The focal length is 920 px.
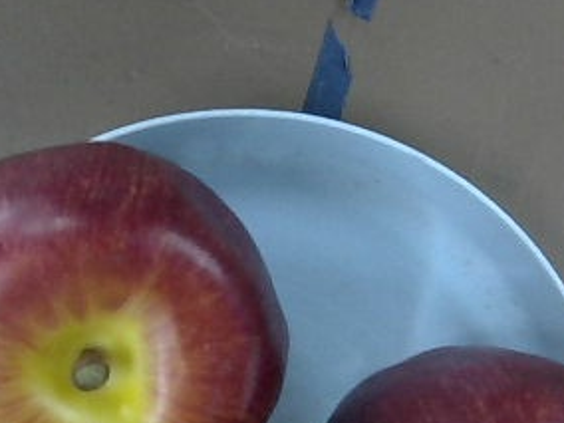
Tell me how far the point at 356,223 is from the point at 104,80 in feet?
0.233

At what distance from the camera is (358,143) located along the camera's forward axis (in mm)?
216

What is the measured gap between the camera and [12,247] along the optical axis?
6.28 inches

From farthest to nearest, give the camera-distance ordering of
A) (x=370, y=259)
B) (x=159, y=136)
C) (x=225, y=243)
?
(x=370, y=259) → (x=159, y=136) → (x=225, y=243)

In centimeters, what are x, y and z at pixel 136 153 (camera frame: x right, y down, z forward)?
(-2.8, -1.1, 17.9)

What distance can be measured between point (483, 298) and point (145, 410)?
10.3 centimetres

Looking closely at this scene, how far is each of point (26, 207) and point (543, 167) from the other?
0.447ft

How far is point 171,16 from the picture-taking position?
22.7cm

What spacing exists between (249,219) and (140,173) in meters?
0.057

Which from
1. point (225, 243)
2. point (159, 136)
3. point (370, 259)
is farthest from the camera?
point (370, 259)

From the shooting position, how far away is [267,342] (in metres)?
0.169

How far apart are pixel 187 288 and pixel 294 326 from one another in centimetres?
7.4

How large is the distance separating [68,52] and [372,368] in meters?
0.109

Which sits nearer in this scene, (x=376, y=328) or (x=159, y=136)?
(x=159, y=136)

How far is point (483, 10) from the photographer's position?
0.775ft

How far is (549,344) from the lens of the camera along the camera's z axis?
22.7 cm

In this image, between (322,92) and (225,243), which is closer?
(225,243)

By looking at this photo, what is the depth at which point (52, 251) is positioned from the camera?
0.159 meters

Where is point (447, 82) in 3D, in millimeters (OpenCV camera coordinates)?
(41, -32, 236)

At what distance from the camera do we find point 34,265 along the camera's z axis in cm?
15.9

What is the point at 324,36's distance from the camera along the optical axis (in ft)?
0.760

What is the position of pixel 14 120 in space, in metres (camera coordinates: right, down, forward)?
(-0.065, -0.022, 0.224)

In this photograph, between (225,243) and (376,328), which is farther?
(376,328)
